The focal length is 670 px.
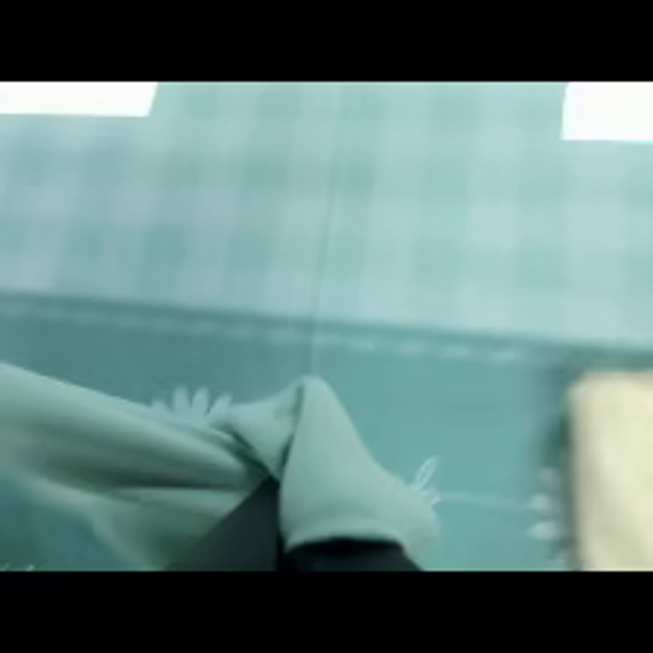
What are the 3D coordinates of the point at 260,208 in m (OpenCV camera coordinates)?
(-0.020, -0.138, 0.595)

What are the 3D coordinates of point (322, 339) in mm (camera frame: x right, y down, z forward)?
(31, -20, 544)

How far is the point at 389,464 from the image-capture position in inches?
19.70

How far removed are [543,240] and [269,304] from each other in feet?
0.743

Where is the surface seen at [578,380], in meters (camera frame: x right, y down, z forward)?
(0.216, 0.012, 0.489)

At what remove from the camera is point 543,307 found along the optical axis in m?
0.516

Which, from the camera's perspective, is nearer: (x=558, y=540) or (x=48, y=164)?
(x=558, y=540)

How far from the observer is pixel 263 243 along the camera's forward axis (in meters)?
0.584

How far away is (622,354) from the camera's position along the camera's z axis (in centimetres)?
49.4

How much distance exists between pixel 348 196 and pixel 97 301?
0.240 m

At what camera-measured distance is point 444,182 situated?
56.7 centimetres

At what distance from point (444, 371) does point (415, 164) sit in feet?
0.621

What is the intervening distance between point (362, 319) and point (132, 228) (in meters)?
0.231

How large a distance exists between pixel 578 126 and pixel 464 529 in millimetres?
344

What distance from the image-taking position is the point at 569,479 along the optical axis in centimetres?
47.5

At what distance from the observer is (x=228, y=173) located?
2.004ft

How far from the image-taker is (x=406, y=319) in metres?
0.536

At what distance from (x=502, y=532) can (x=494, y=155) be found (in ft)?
1.017

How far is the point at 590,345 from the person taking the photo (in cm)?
50.0
